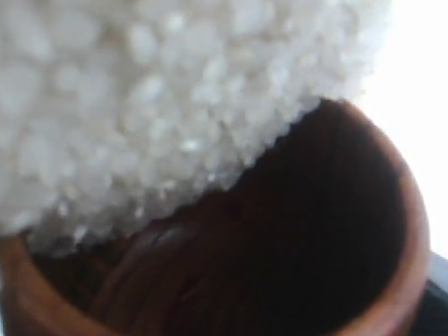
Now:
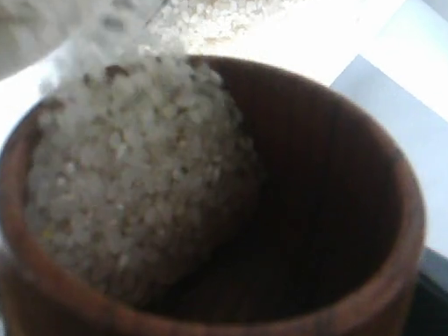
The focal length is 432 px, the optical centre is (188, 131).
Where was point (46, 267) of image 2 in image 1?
on the gripper
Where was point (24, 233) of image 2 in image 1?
on the gripper
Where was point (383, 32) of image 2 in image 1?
out of view
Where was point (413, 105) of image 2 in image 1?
out of view
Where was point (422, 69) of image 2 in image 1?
out of view
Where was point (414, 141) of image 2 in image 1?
out of view
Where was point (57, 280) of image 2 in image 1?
on the gripper
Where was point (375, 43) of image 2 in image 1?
out of view
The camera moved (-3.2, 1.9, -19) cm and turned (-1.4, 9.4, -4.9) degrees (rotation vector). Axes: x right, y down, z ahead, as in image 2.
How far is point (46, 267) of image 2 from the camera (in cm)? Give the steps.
Same point in image 1: it moves with the camera, so can't triangulate
Depth ≈ 6.2 cm
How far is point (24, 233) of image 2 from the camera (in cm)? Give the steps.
Same point in image 1: it moves with the camera, so can't triangulate
Depth ≈ 6.7 cm
